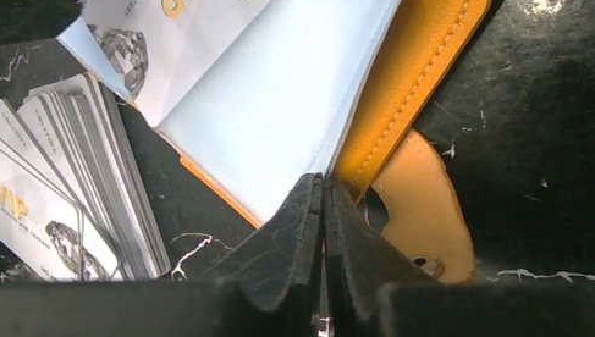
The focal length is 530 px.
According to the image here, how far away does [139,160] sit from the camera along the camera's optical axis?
8.29 inches

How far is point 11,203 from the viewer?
24.2 centimetres

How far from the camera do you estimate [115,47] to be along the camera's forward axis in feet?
0.570

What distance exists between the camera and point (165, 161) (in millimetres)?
201

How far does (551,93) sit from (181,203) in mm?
139

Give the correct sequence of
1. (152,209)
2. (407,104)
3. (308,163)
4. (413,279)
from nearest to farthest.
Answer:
(413,279)
(407,104)
(308,163)
(152,209)

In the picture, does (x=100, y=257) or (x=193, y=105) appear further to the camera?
(x=100, y=257)

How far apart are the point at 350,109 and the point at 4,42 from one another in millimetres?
93

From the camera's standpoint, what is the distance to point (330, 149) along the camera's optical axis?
0.140 m

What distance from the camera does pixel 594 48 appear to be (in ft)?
0.335

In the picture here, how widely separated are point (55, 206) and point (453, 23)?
0.572 ft

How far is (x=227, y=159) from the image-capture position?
166 mm

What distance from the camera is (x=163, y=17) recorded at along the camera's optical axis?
157mm

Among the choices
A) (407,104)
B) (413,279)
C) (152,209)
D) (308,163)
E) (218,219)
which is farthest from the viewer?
(152,209)

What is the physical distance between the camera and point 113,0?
167 mm

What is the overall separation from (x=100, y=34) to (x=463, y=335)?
0.172 meters

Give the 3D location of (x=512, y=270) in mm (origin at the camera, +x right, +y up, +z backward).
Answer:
(54, -25, -131)

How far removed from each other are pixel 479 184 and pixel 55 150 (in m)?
0.162

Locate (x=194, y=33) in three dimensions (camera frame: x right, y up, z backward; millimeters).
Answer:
(-30, 39, -152)

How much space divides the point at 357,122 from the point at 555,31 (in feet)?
0.172

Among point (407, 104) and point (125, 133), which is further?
point (125, 133)

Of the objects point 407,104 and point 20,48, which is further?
point 20,48

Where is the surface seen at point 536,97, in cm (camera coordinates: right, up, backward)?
(5.3, 1.6, -11.2)
